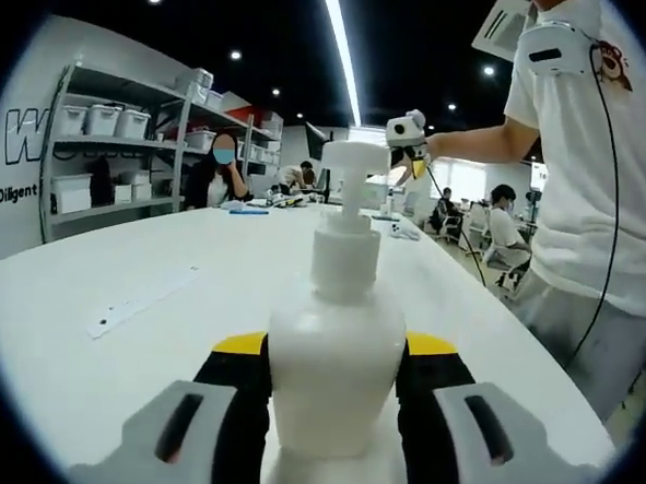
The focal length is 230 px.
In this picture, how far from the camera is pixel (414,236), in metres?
0.865
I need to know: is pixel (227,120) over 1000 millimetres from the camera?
Yes.
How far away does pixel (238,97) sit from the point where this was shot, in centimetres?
361.3
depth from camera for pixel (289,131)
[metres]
5.990
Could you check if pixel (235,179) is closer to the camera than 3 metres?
Yes.
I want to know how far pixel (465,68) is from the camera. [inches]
85.8
